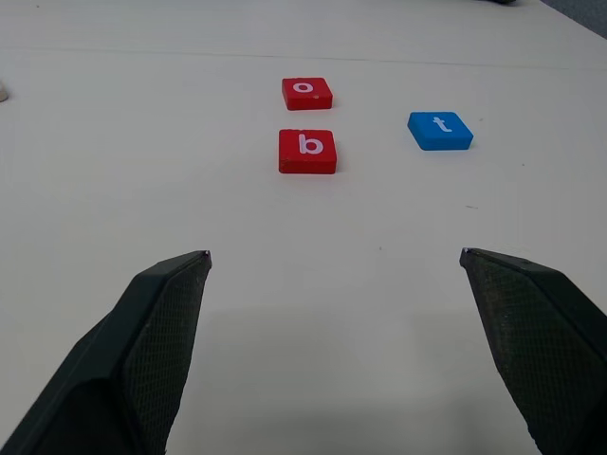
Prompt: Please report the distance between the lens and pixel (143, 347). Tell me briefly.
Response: It's 6.3 centimeters away.

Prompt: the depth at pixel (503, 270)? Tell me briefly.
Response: That's 8.4 centimeters.

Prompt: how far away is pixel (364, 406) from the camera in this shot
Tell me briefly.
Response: 12.4 centimeters or so.

